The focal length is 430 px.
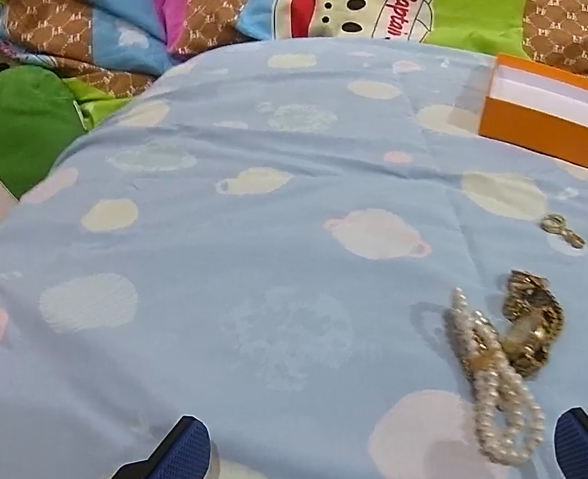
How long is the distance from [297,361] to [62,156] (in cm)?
26.2

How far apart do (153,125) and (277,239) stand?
0.181m

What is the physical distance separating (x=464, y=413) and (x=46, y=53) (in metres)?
0.642

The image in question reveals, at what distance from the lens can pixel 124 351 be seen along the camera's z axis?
0.158 m

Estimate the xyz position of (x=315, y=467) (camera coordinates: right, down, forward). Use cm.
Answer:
(0.5, 7.0, 11.9)

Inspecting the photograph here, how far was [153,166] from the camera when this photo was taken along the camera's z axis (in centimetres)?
27.1

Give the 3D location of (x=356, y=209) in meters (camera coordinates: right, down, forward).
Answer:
(0.033, -0.016, 0.223)

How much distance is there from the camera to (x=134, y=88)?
568mm

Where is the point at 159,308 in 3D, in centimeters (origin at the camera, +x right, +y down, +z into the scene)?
(-5.8, 2.8, 17.5)

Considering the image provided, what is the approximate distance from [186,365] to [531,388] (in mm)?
130

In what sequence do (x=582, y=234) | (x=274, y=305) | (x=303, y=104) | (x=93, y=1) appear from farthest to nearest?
(x=93, y=1)
(x=303, y=104)
(x=582, y=234)
(x=274, y=305)

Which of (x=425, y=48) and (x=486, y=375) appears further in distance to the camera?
(x=425, y=48)

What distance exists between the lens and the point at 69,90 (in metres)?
0.515

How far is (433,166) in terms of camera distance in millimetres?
257

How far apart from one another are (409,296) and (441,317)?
17mm

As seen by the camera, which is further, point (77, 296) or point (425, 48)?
point (425, 48)

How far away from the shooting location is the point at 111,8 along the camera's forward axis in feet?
1.652

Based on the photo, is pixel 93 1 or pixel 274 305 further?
pixel 93 1

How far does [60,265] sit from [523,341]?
21.9 centimetres

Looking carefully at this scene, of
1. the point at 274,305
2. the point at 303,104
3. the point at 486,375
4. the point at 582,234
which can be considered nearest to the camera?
the point at 486,375

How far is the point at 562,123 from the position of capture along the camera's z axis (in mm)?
258

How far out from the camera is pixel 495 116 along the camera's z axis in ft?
0.928

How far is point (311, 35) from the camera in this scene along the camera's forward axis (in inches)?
20.84
